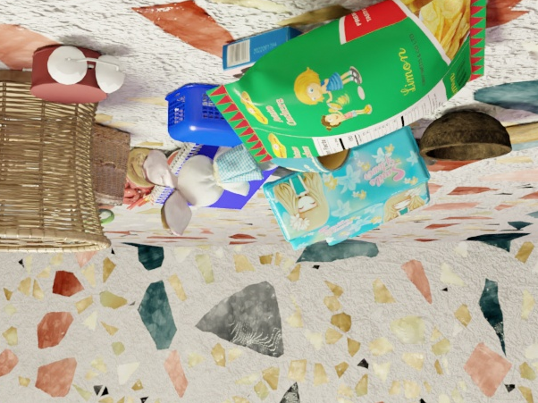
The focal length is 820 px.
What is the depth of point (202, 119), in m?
1.02
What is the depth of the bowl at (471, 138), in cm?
112.1
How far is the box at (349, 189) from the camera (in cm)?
120.6
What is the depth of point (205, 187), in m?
1.17
